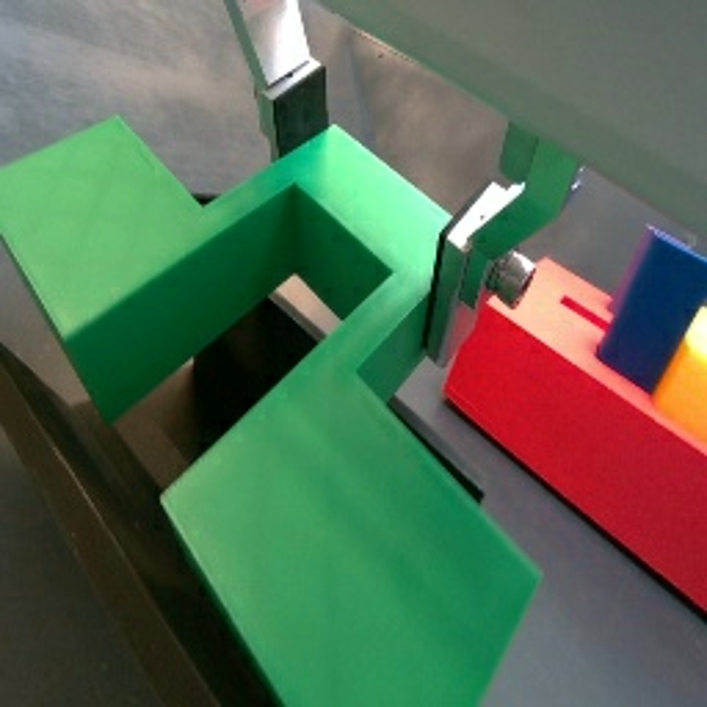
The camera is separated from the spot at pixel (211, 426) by 164 mm.
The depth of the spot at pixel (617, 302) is 346 mm.
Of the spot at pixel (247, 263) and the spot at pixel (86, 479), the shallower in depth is the spot at pixel (86, 479).
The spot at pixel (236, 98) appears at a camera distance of 390 mm.
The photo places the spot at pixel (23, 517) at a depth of 121 mm.
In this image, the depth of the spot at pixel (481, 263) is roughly 106 mm.
